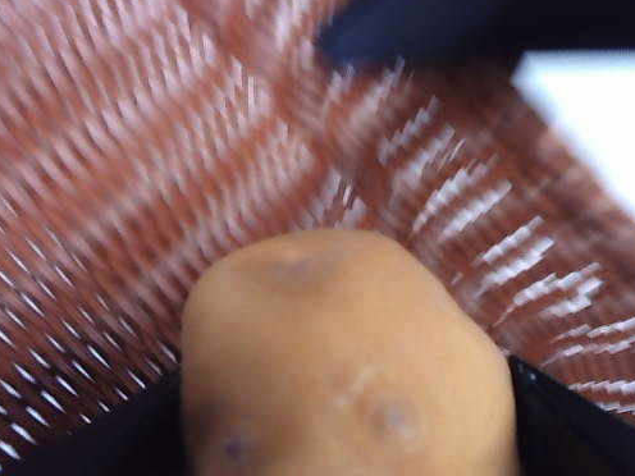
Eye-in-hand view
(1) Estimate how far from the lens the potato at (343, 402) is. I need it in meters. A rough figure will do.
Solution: 0.09 m
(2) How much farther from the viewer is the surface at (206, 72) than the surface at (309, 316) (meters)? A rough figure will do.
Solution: 0.12 m
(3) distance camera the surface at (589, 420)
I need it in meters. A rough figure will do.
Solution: 0.10 m
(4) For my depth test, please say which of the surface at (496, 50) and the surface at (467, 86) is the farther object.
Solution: The surface at (467, 86)
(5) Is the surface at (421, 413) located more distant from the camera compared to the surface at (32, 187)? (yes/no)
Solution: No
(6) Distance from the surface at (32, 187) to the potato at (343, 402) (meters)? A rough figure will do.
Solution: 0.14 m
